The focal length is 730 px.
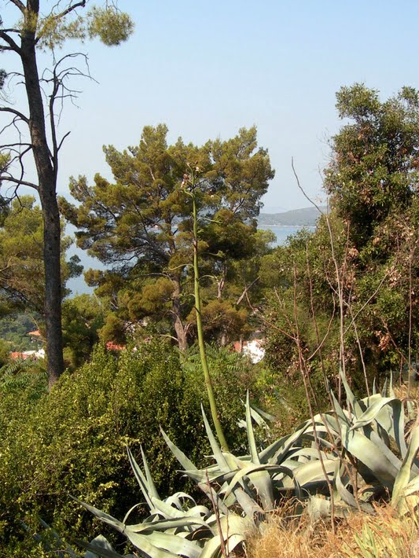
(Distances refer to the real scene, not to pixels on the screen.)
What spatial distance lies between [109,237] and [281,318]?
19109mm

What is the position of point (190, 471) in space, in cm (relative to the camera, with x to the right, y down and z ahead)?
(-10, 104, 387)

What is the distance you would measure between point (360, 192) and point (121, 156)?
801 inches

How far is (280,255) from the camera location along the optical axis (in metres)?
10.3

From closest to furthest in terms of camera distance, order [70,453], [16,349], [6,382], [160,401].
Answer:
[70,453], [160,401], [6,382], [16,349]

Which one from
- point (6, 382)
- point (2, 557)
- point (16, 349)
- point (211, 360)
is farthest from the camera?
point (16, 349)

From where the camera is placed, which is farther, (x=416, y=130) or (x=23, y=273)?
(x=23, y=273)

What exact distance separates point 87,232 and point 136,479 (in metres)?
22.7

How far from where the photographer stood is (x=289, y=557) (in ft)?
10.5

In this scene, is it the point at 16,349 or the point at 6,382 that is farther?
the point at 16,349

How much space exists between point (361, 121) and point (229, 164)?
790 inches

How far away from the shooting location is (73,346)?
2502cm

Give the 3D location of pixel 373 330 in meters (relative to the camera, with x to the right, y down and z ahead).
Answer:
(1.99, 0.63, 8.80)

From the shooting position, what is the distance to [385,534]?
10.5ft

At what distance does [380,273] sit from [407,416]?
14.2 ft

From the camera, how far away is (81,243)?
2765cm

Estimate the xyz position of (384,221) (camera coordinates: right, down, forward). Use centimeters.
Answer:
(225, -74, 934)

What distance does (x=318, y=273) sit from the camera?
9201 millimetres

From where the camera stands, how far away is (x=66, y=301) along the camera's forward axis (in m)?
27.2

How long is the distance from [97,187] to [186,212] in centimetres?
398

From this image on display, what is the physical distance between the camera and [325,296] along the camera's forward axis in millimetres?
9438

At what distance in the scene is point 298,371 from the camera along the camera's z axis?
9340mm
